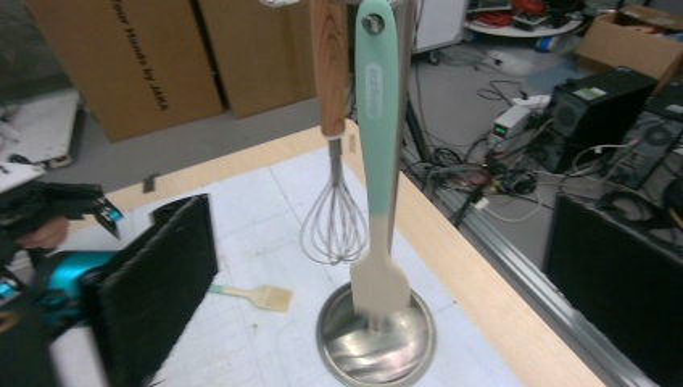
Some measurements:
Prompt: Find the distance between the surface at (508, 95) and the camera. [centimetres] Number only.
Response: 203.6

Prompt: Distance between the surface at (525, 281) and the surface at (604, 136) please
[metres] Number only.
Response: 0.785

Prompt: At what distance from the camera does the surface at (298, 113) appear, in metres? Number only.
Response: 1.987

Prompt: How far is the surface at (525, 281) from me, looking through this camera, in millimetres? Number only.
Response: 1139

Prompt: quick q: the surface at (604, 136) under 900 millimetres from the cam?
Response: No.

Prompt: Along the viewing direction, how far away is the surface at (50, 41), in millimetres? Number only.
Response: 1477

